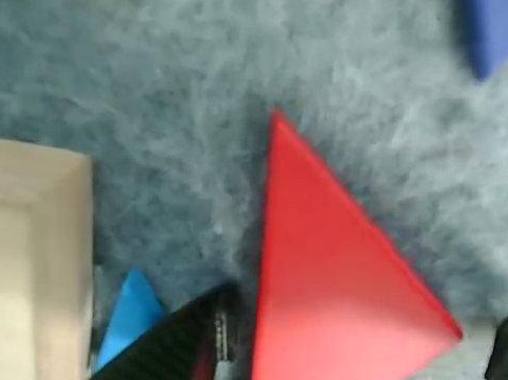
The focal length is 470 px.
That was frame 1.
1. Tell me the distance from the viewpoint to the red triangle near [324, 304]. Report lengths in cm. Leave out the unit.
10.4
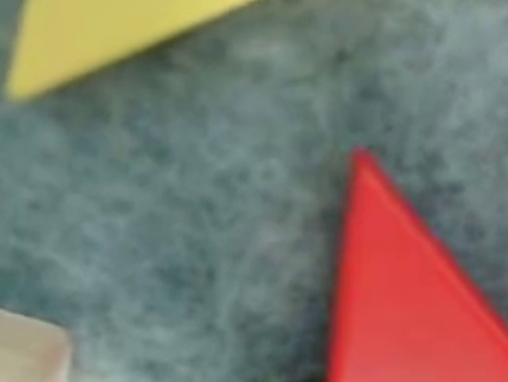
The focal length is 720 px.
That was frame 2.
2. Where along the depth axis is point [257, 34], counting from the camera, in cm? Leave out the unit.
10.0
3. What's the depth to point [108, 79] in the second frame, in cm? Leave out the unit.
10.5
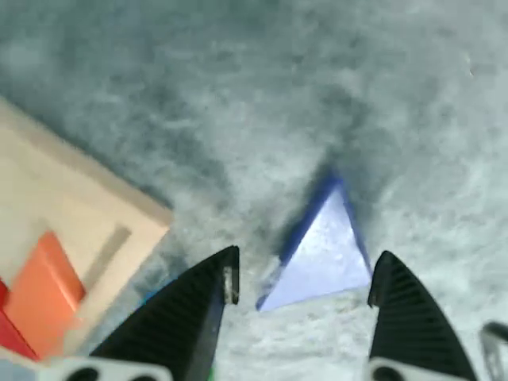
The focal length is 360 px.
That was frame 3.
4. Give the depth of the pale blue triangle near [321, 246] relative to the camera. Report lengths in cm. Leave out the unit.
13.2
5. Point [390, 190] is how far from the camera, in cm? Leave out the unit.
12.2
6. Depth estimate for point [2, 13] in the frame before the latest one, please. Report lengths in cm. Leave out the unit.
10.5
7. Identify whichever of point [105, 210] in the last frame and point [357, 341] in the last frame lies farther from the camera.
point [357, 341] in the last frame
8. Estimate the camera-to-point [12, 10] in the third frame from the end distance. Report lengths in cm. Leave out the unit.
9.3
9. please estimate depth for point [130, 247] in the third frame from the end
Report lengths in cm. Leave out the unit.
11.0
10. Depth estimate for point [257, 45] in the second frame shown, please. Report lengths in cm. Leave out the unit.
10.0
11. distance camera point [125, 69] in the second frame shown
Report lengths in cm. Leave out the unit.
10.4
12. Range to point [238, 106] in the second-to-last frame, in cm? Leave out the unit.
10.3
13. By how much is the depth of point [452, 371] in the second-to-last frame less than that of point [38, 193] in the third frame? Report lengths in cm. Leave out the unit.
3.2
